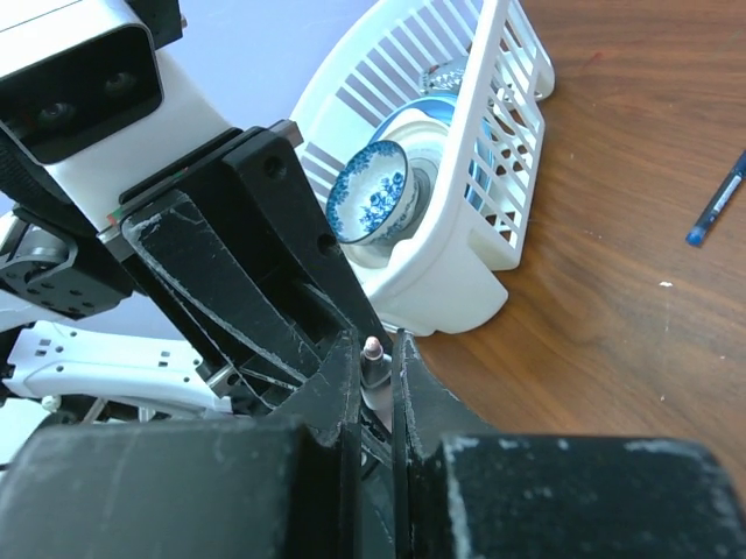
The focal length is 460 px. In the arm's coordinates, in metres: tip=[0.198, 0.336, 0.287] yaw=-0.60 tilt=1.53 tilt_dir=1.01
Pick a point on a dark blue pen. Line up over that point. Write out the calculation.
Dark blue pen: pixel (729, 186)
Spot straight below the gripper: (654, 484)
Offset right in the image: about 0.121 m
Offset up in the image: about 0.187 m
Image right, in the arm's axes = (cos(yaw), sin(yaw)) = (cos(-0.60), sin(-0.60)) = (0.825, -0.565)
Image up, in the arm's axes = (-sin(yaw), cos(yaw)) = (0.565, 0.825)
Move = offset right * image right + offset up * image up = 0.121 * (0.825, -0.565) + 0.187 * (0.565, 0.825) = (0.205, 0.086) m
New position = tip + move = (0.198, 0.336) + (0.205, 0.086) = (0.403, 0.422) m
Length of the move = sqrt(0.205^2 + 0.086^2) = 0.222 m
Lined up before the move (within 0.02 m)? 0.222 >= 0.02, so no
